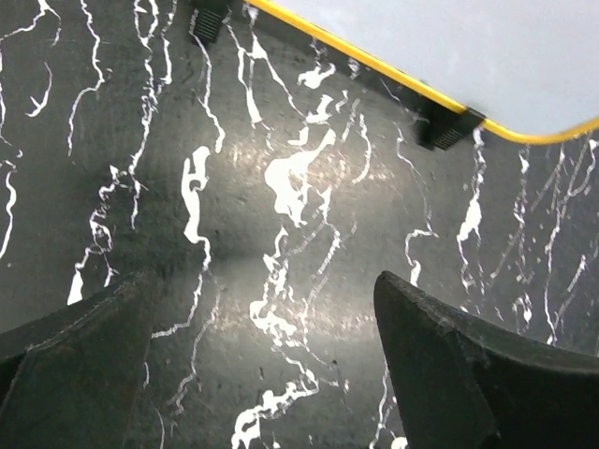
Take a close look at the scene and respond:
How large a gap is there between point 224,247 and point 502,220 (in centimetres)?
18.5

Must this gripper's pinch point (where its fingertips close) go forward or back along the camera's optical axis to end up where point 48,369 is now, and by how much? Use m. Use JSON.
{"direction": "back", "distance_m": 0.077}

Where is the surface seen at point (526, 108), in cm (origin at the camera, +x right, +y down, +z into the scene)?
(11.9, -6.1, 22.0)

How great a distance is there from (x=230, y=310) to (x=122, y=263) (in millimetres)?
65

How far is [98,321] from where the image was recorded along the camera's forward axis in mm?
94

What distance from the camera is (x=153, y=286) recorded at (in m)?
0.141

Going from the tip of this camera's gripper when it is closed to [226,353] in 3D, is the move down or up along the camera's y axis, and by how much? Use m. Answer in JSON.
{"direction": "down", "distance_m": 0.056}

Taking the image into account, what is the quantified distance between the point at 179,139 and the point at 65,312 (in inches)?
5.37

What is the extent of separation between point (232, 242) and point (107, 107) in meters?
0.097

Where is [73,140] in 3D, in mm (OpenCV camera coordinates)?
(-115, -43, 198)

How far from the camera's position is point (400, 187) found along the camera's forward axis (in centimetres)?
25.3

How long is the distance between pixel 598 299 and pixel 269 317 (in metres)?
0.247

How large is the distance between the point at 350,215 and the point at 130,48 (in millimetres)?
151

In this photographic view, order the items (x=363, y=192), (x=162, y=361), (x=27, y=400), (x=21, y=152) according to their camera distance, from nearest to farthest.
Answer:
1. (x=27, y=400)
2. (x=21, y=152)
3. (x=162, y=361)
4. (x=363, y=192)

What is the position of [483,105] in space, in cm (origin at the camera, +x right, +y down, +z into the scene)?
(9.9, -6.4, 22.6)

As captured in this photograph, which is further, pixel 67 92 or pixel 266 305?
pixel 266 305

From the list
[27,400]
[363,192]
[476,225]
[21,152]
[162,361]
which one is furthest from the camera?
[476,225]

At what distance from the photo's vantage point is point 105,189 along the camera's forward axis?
20.4 cm

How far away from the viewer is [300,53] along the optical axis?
0.227m

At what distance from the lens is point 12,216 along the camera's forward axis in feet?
0.632

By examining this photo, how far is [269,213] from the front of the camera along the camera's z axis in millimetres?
231

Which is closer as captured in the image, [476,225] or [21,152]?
[21,152]

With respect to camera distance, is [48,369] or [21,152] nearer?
[48,369]

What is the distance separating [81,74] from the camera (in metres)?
0.196

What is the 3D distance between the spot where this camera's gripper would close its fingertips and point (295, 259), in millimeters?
90

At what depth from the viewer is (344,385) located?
0.257 metres

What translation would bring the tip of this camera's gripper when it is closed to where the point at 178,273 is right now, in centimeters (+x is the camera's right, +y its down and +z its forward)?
(-5.4, 0.8, 7.1)
